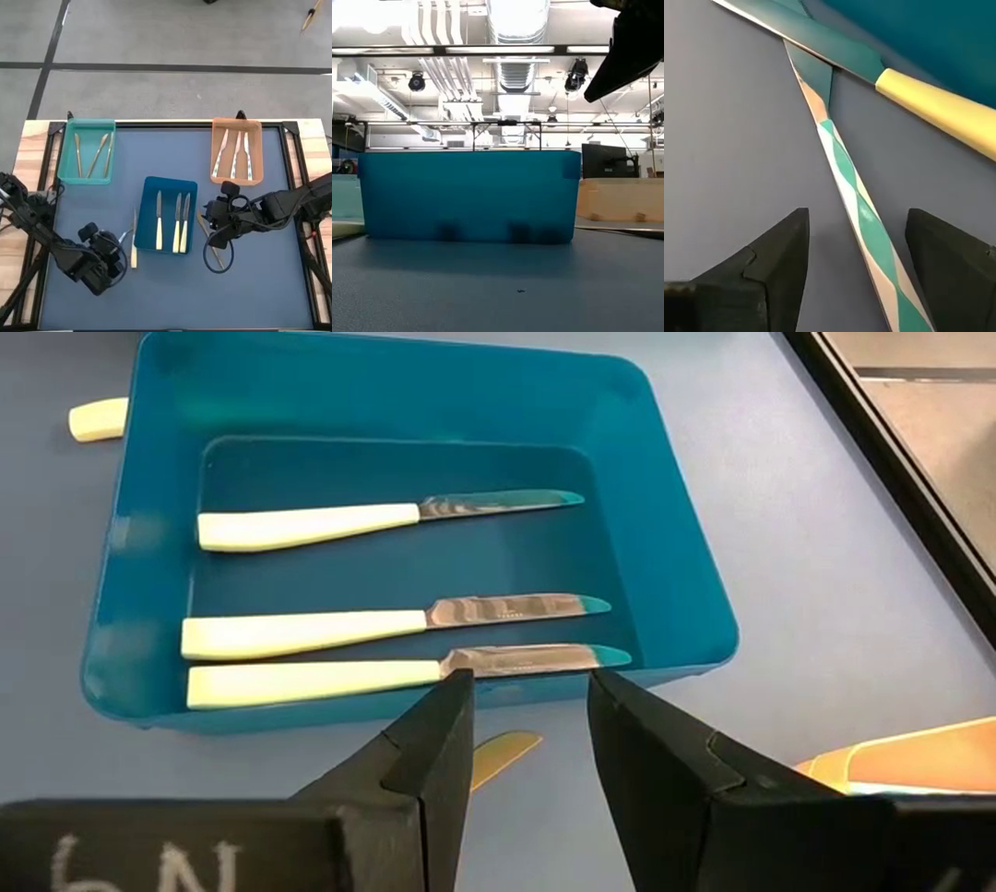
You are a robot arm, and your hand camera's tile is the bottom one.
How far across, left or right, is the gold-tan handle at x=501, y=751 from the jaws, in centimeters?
left: 0.8
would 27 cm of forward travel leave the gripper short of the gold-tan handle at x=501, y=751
No.
